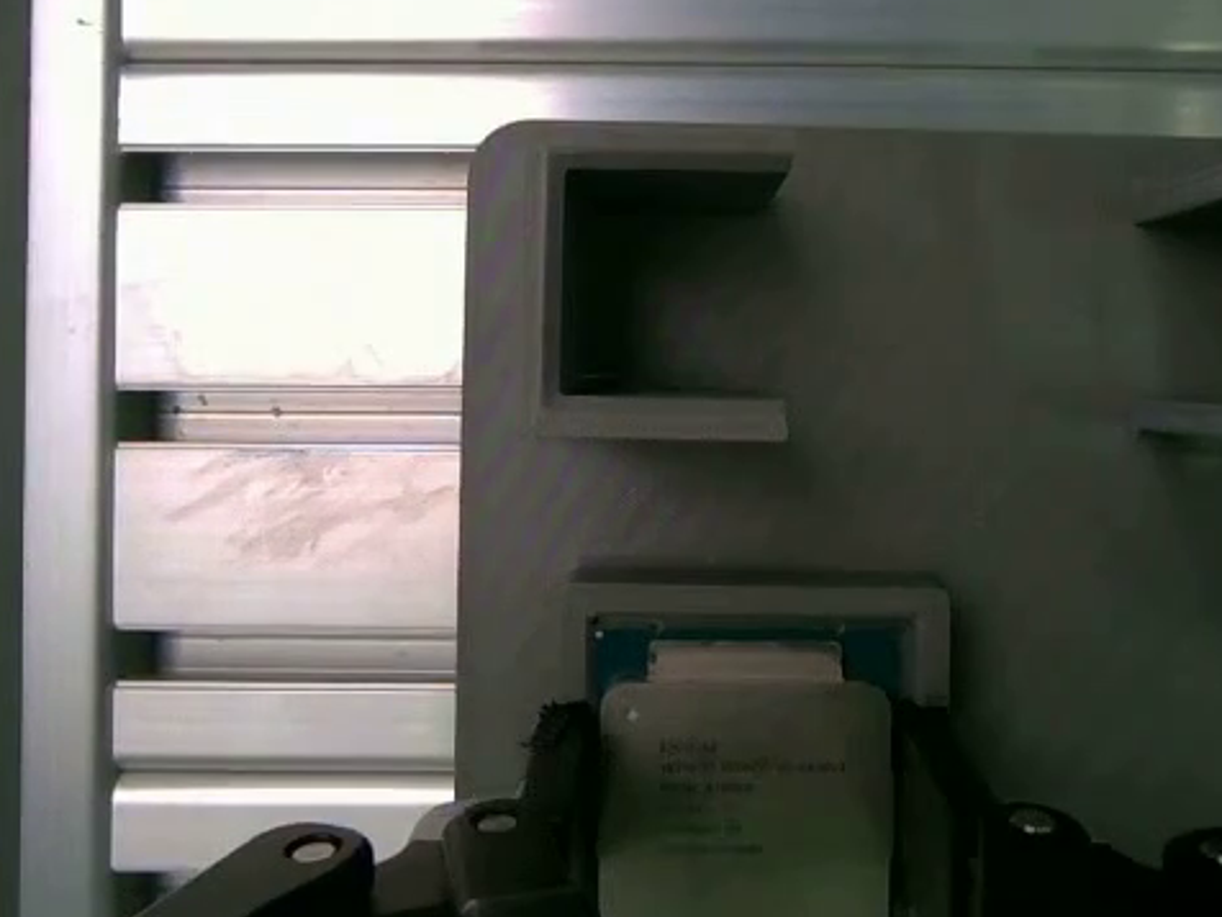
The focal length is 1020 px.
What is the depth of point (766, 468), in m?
0.163
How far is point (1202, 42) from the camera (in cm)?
17.2
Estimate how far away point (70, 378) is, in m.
0.169
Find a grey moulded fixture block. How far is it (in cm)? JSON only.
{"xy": [643, 206], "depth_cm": 15.6}
